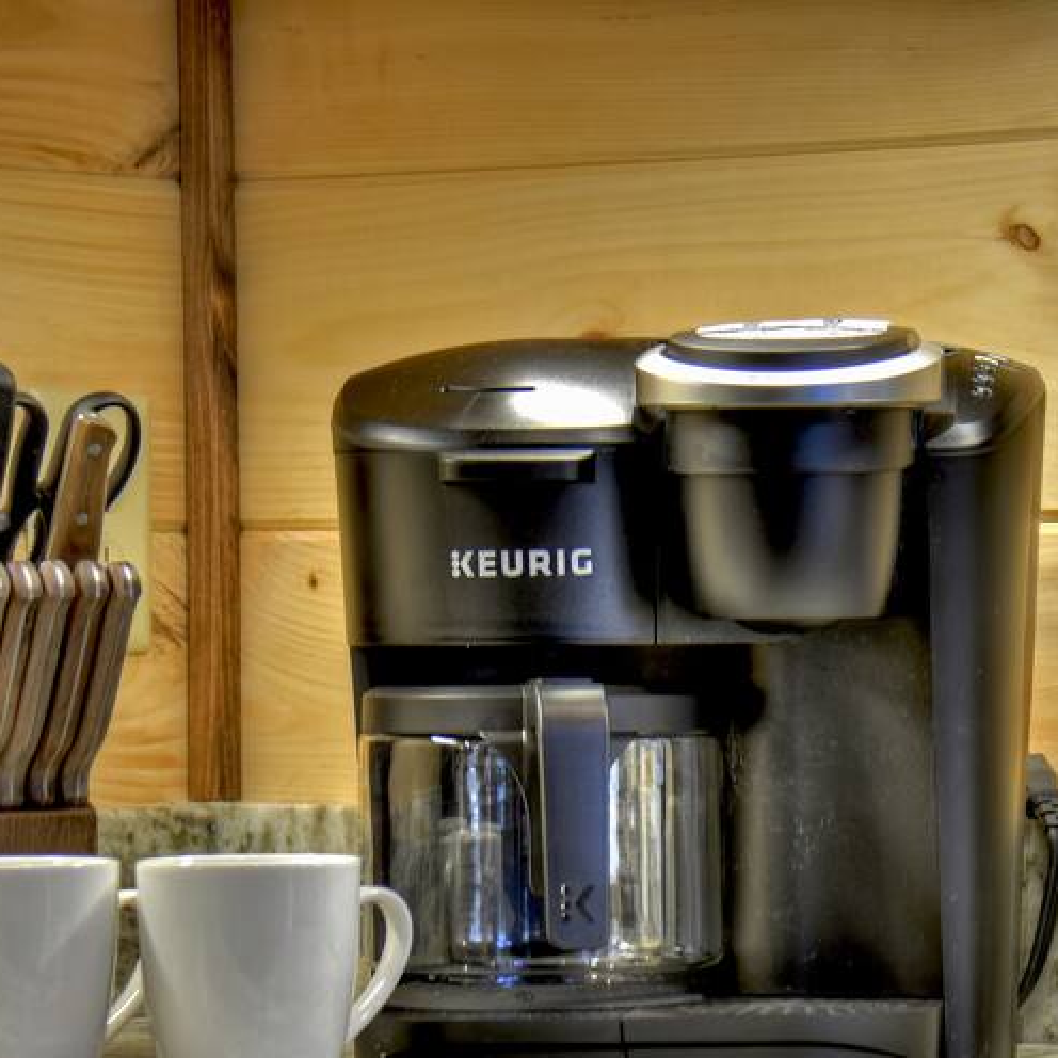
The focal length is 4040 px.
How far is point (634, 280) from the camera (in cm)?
201.2
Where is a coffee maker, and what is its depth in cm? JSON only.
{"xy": [696, 707], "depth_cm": 178.0}
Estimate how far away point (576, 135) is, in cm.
202.5
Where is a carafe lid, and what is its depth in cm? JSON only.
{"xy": [506, 711], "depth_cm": 174.3}
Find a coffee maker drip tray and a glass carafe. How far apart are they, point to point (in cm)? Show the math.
Coffee maker drip tray: at (658, 1044), depth ~ 169.8 cm
Glass carafe: at (536, 837), depth ~ 171.3 cm
Gap in the image plane ~ 10.1 cm
Depth gap = 171.3 - 169.8 = 1.5 cm
Straight-line distance = sqrt(gap in the image plane**2 + depth gap**2) = sqrt(10.1**2 + 1.5**2) = 10.2 cm
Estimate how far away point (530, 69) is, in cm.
203.3
